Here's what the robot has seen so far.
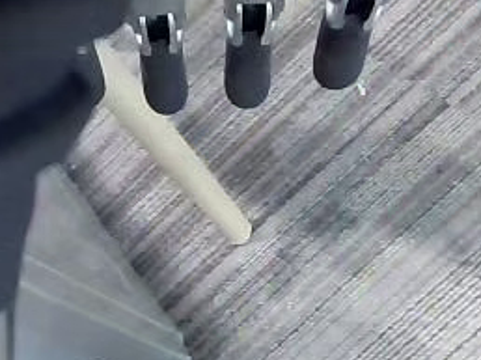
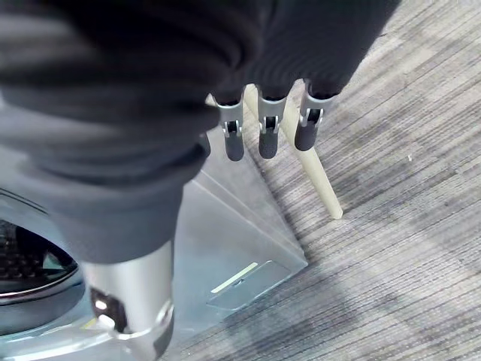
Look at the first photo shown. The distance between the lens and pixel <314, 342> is 471 millimetres.
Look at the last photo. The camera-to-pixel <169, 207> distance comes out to 70 millimetres.
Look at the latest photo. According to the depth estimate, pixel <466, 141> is 428 millimetres from the camera.
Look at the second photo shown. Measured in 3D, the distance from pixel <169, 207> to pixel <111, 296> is 36 millimetres.
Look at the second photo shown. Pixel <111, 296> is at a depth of 77 millimetres.
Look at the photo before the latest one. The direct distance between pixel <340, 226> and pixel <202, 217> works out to 133 millimetres.
